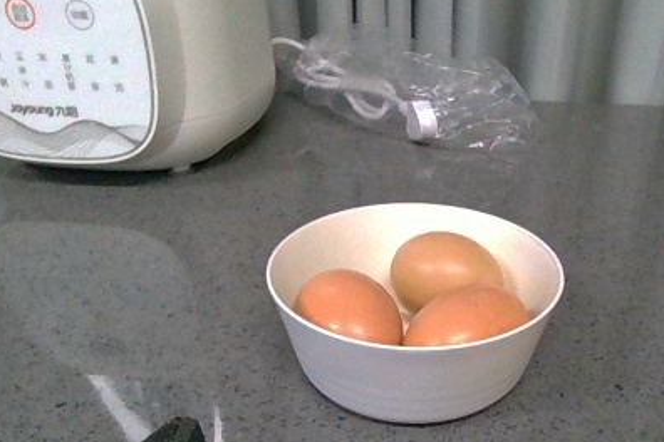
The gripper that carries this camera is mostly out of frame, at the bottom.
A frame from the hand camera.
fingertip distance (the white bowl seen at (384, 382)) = 136 mm
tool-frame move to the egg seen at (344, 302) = 34 mm left, 62 mm down and 142 mm forward
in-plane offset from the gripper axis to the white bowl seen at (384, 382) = 17 mm left and 76 mm down
